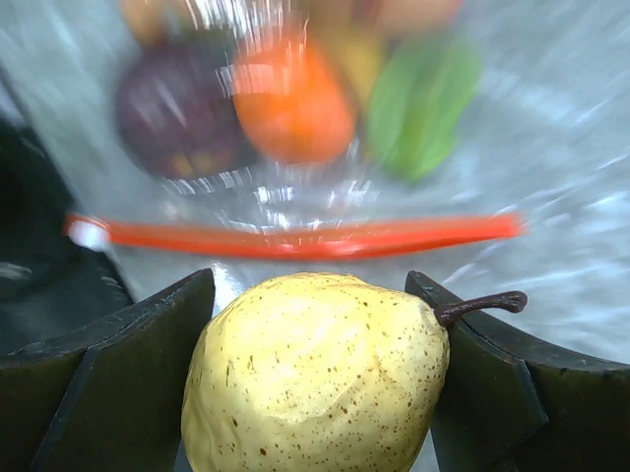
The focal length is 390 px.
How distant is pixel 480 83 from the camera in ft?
0.878

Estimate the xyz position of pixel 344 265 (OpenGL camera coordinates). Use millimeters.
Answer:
(14, -20, -249)

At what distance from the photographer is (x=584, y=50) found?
269 mm

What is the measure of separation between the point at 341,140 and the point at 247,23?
4.44 inches

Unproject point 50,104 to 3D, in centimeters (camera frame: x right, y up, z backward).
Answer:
(-19.6, 9.3, -27.6)

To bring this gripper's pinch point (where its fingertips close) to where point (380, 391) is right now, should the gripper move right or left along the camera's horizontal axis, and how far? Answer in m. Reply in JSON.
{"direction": "right", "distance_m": 0.017}

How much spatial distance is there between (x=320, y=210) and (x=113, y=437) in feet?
0.619

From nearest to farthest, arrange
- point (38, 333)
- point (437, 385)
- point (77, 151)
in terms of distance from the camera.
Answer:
1. point (437, 385)
2. point (38, 333)
3. point (77, 151)

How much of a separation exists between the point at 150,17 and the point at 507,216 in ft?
0.961

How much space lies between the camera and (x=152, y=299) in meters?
0.112

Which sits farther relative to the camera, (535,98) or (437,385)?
(535,98)

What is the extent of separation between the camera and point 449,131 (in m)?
0.262

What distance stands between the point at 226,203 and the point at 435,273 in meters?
0.144

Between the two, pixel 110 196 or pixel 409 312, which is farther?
pixel 110 196

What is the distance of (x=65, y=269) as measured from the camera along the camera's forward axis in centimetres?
25.2

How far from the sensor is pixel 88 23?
286 millimetres

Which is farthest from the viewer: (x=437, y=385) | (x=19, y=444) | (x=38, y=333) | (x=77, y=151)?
(x=77, y=151)

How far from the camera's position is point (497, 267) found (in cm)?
24.5

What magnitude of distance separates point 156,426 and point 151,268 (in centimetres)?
16.9

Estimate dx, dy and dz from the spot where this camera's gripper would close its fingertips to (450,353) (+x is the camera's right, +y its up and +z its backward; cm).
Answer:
(3.8, -1.2, 5.2)

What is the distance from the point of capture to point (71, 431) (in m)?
0.069

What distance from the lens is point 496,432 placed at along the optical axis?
0.074 metres

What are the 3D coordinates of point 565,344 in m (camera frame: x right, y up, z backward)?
(0.150, -0.068, -0.236)

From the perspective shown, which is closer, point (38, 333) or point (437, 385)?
point (437, 385)

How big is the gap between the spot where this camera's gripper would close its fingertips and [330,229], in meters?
0.107

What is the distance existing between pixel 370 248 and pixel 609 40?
0.741 ft

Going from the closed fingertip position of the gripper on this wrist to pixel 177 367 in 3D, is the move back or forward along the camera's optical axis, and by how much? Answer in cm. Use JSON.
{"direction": "back", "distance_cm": 3.5}
